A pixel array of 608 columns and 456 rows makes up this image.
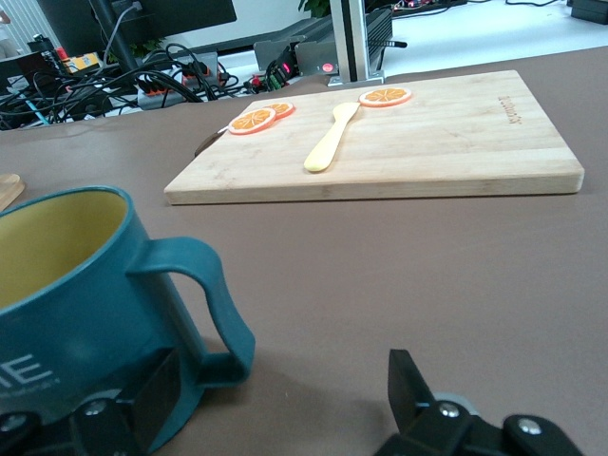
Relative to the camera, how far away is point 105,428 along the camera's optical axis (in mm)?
96

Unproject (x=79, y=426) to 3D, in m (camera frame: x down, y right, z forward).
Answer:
(0.052, -0.061, 0.098)

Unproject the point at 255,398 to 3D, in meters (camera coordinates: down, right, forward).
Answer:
(0.078, -0.024, 0.171)

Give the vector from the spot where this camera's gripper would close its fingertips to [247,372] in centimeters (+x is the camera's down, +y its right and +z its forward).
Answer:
(-0.2, -1.5, -0.8)

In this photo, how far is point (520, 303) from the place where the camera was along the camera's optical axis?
0.185 metres

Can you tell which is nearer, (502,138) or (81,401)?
(81,401)

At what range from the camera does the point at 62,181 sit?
0.455 metres

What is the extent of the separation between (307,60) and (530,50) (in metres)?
0.345

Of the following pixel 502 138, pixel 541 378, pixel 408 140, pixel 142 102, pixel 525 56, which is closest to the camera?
pixel 541 378

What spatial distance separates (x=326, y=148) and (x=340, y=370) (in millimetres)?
205

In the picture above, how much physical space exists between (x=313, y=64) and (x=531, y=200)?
1.621 feet

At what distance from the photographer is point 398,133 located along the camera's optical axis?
0.336m

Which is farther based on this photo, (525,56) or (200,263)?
(525,56)

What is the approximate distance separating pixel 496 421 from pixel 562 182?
0.577 feet

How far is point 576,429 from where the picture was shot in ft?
0.447

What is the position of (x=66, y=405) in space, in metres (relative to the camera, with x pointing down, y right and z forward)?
(0.055, -0.077, 0.117)

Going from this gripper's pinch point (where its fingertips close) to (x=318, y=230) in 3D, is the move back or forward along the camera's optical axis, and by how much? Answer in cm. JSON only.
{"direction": "forward", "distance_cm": 10.4}

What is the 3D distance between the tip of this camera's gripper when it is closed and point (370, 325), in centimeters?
5.4

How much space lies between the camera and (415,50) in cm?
67.4

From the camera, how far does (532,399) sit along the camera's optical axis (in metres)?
0.147

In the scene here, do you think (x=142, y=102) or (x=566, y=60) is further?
(x=142, y=102)

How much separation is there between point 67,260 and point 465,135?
0.296 metres

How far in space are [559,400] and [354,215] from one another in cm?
16.6

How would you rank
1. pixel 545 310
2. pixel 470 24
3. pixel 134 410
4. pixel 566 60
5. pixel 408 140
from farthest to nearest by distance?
pixel 470 24 → pixel 566 60 → pixel 408 140 → pixel 545 310 → pixel 134 410

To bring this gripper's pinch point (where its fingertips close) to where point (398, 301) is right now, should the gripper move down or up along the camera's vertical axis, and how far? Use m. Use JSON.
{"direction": "up", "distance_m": 0.024}

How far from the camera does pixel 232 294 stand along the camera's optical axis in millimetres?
232

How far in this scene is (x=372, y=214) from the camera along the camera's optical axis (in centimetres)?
27.2
